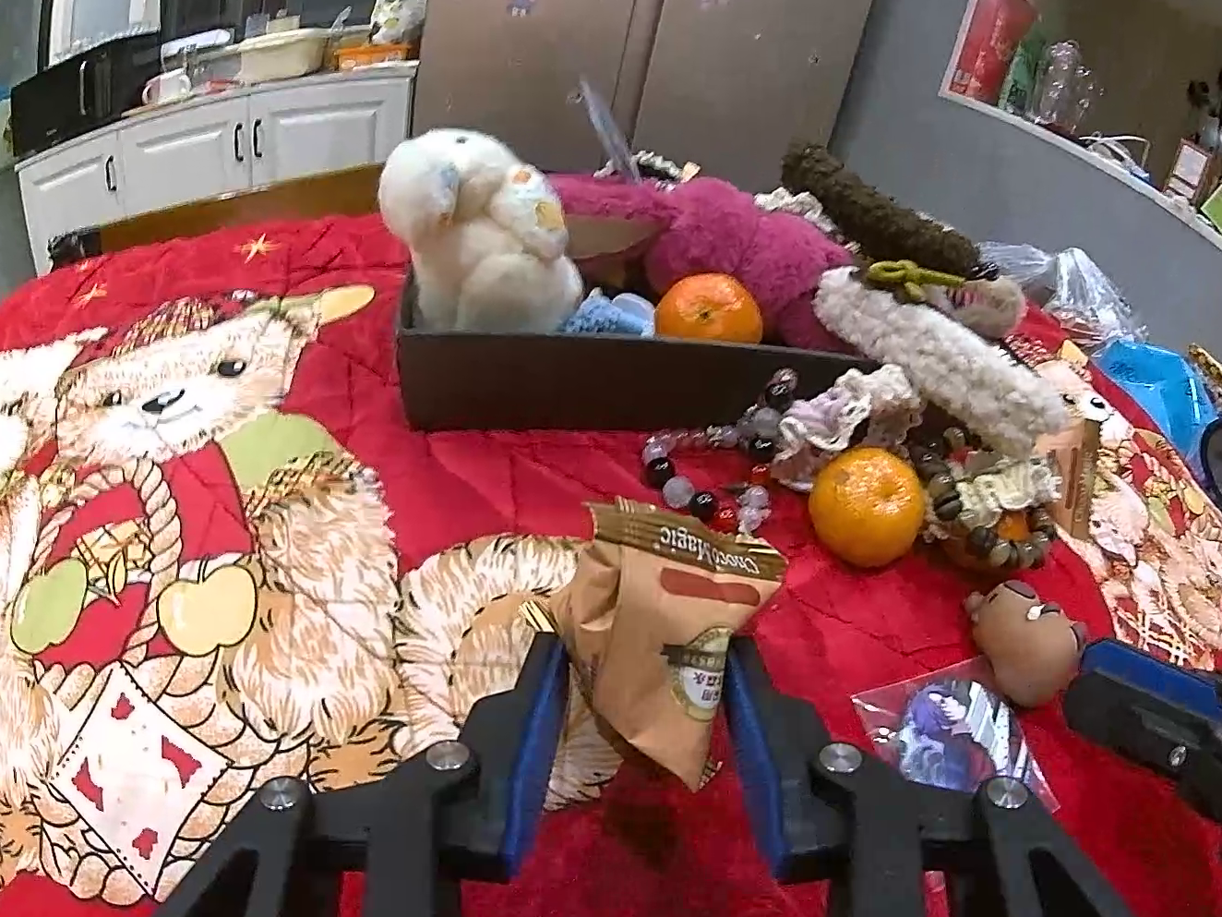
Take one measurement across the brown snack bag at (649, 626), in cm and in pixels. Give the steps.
True span ≈ 4.4 cm
Edges: (610, 725), (692, 519)
Span in the image = sqrt((692 - 610)^2 + (725 - 519)^2) = 222 px
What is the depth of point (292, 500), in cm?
15.2
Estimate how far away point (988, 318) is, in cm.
26.9
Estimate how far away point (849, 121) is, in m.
1.05
